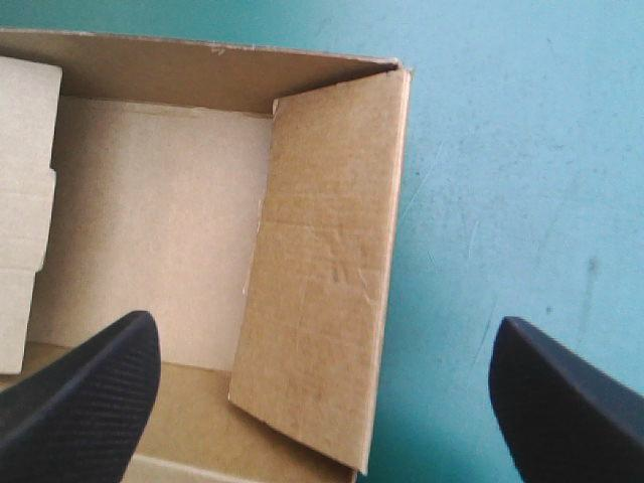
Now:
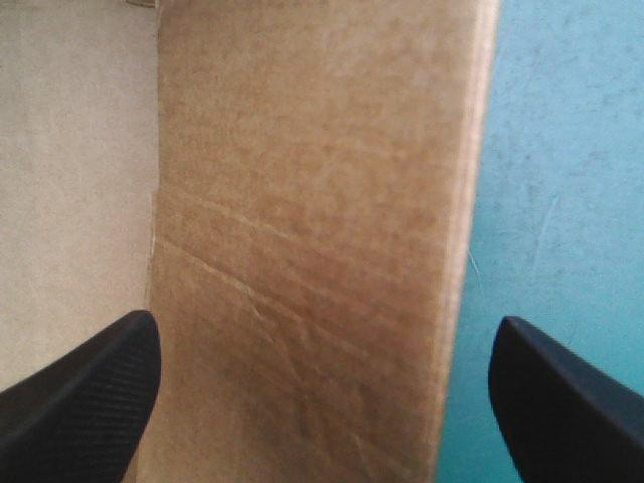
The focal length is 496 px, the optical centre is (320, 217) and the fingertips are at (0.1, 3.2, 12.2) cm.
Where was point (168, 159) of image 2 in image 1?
[273, 180]
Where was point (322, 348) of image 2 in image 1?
[345, 238]
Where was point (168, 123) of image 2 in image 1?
[275, 162]
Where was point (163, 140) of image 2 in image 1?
[271, 171]
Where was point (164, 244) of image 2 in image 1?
[265, 223]
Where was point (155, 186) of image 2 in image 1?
[263, 196]
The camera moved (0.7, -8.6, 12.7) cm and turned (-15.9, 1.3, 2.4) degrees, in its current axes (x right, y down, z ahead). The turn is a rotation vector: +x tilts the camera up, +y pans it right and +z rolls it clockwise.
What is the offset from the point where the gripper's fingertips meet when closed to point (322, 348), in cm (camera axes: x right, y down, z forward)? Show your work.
In image 1: (345, 238)
Lens distortion: small
With the camera's turn undone = (345, 238) rotated by (15.9, -1.3, -2.4) degrees = (332, 97)
Parallax in y = 97 - 348 = -251 px
Pixels from centre = 97 - 217 = -120 px
Depth = (focal length · move down - pixels from centre · move ahead) / parallax = (496 · (-8.6) - (-120) · 12.7) / (-251) = (-4265.6 - (-1524)) / (-251) = -2741.6 / (-251) = 10.9 cm
Right of the camera = (x - centre x) · depth / focal length = (322 - 320) · 10.9 / 496 = 0.0 cm
Down from the camera = (y - centre y) · depth / focal length = (348 - 217) · 10.9 / 496 = 2.9 cm
Offset = (right, down, depth) - fingertips = (0.0, 2.9, 10.9) - (0.1, 3.2, 12.2) = (-0.1, -0.3, -1.3) cm
Between the fingers? yes
